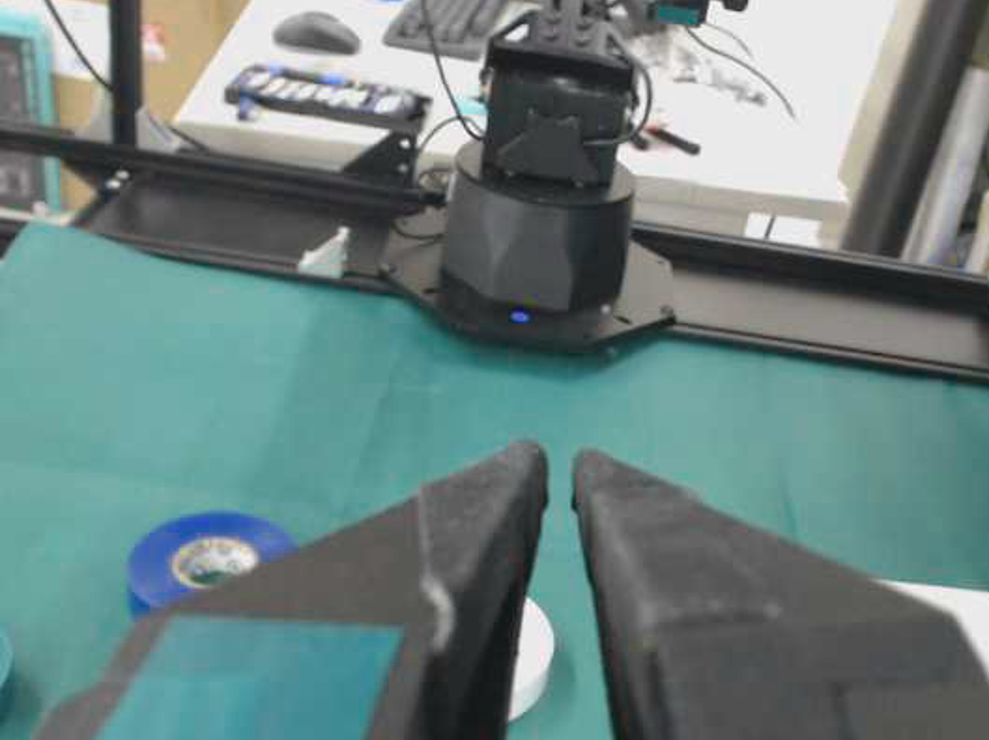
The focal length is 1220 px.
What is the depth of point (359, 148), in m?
1.05
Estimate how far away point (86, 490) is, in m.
0.59
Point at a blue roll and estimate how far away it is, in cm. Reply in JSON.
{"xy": [165, 550], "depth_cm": 53.7}
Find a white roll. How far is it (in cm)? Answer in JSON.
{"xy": [535, 649], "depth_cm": 51.9}
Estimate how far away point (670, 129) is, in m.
1.27
